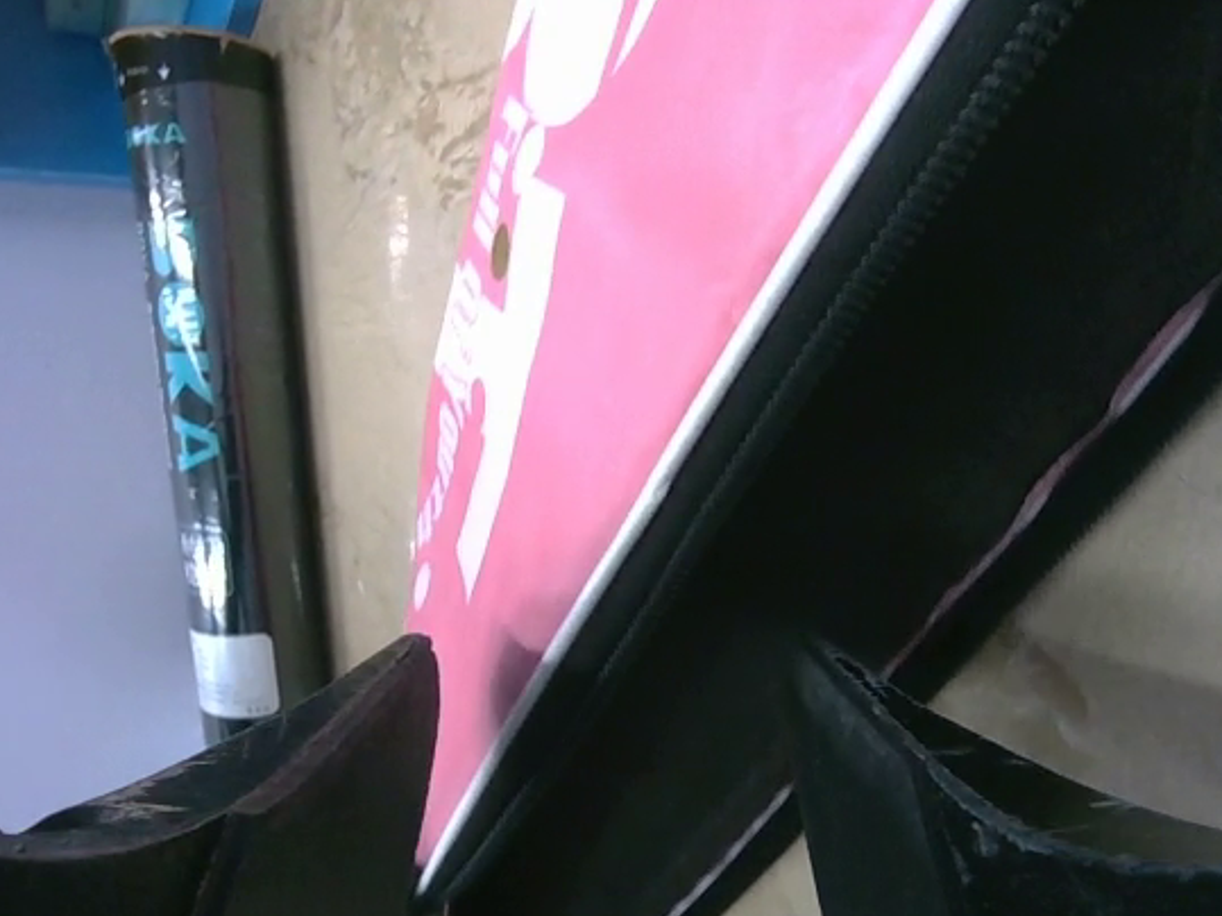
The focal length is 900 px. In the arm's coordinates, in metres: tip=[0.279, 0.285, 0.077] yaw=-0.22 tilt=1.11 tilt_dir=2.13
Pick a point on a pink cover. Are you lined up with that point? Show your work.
Pink cover: at (667, 255)
Where the gripper would land if lowered vertically: (608, 654)
Offset right in the picture ≈ 0.022 m
Offset up in the picture ≈ 0.061 m
Picture right, in the arm's axes = (cos(yaw), sin(yaw)) = (cos(-0.22), sin(-0.22)) = (0.976, -0.218)
Picture up, in the arm's axes = (-sin(yaw), cos(yaw)) = (0.218, 0.976)
Move = offset right * picture right + offset up * picture up = 0.022 * (0.976, -0.218) + 0.061 * (0.218, 0.976) = (0.035, 0.055) m
New position = tip + move = (0.279, 0.285) + (0.035, 0.055) = (0.314, 0.340) m
Length of the move = sqrt(0.035^2 + 0.055^2) = 0.065 m
Lined up (within 0.02 m)? 0.065 >= 0.02, so no
